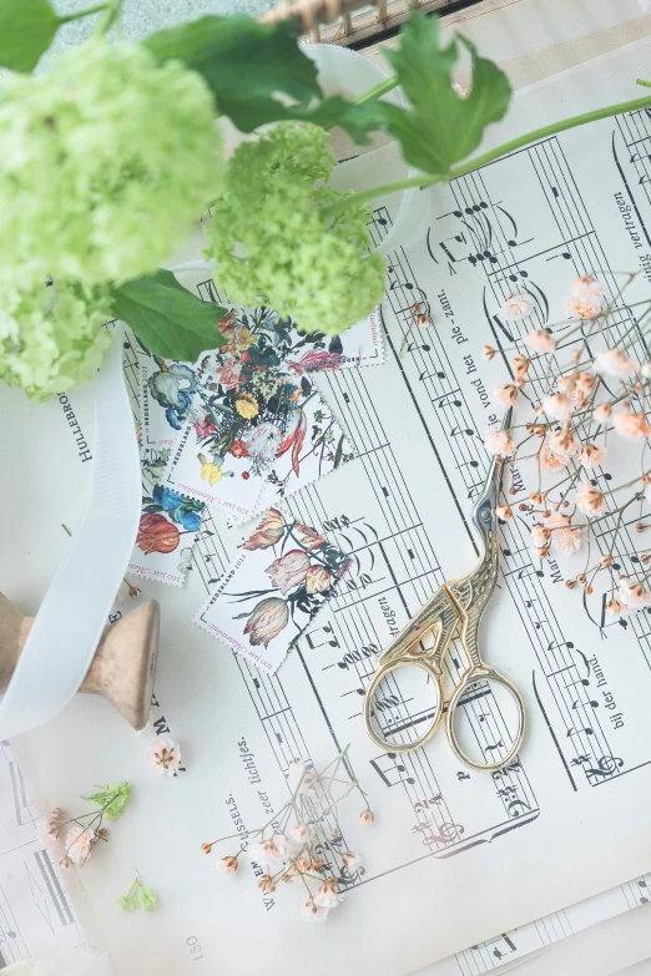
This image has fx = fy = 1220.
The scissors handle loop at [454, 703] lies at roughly 32.4 cm from the camera.
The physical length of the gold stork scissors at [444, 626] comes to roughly 9.3 cm.
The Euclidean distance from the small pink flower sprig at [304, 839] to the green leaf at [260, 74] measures 19.0 cm.
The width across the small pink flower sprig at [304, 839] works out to 4.3 cm.
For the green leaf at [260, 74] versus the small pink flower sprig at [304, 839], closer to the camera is the green leaf.
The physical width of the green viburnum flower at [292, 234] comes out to 4.9 cm.
